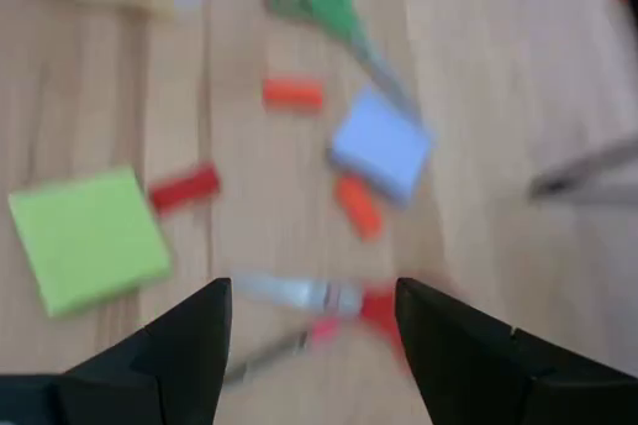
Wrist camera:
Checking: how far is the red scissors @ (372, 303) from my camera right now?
Estimated at 28.8cm.
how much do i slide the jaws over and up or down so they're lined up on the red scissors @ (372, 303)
Approximately 6.0cm right and 9.8cm down.
